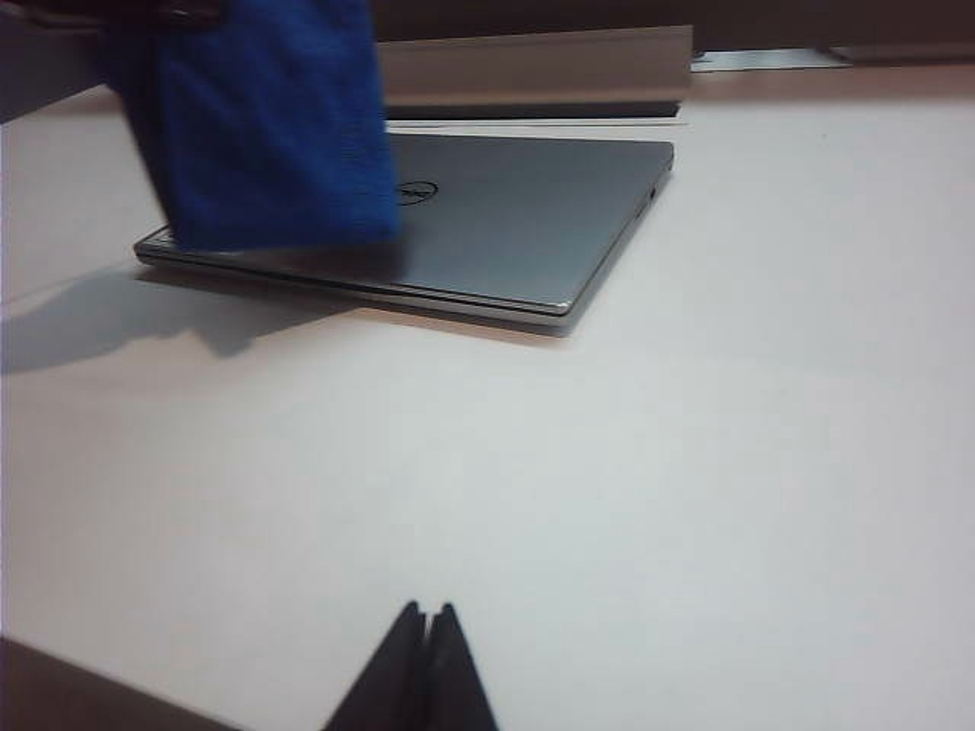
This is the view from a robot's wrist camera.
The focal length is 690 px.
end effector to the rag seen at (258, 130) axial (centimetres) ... 29.1
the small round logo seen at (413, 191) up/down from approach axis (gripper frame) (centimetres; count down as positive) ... 7.3
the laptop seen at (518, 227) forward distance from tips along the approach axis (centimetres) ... 34.6
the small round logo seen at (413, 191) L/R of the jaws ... left
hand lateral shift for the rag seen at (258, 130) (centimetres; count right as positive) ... -11.6
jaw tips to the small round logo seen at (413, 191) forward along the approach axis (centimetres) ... 42.5
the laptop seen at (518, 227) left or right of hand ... right
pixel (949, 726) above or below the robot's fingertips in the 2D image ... below
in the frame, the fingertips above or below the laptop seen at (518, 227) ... below
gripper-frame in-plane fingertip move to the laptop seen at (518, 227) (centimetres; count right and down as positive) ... 1.6, 7.0
